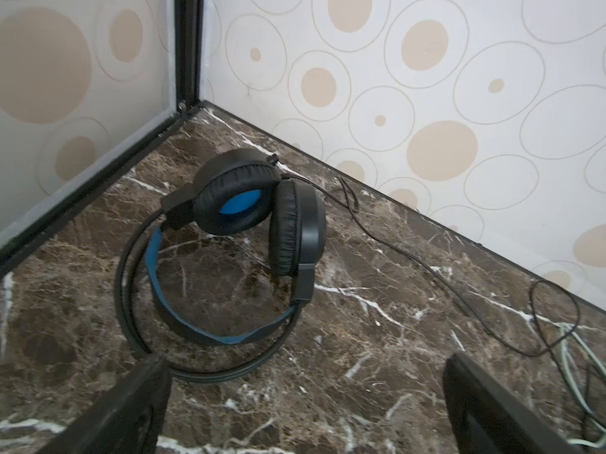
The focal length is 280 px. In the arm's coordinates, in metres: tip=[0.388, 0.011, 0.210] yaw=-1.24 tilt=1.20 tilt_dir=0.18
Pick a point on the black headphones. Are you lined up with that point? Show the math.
Black headphones: pixel (237, 196)
Going straight down, the gripper lands at: (216, 432)
Offset right in the picture ≈ -0.023 m, ignoring height (the point only appears right of the landing spot because of the viewpoint)
Offset up in the picture ≈ 0.195 m
Picture right, in the arm's axes = (cos(yaw), sin(yaw)) = (cos(-1.24), sin(-1.24)) = (0.325, -0.946)
Picture up, in the arm's axes = (-sin(yaw), cos(yaw)) = (0.946, 0.325)
Move = offset right × picture right + offset up × picture up = -0.023 × (0.325, -0.946) + 0.195 × (0.946, 0.325) = (0.177, 0.085) m
New position = tip + move = (0.388, 0.011) + (0.177, 0.085) = (0.565, 0.096) m
Distance to move = √(0.177² + 0.085²) = 0.196 m
Lined up (within 0.02 m)? 0.196 ≥ 0.02, so no
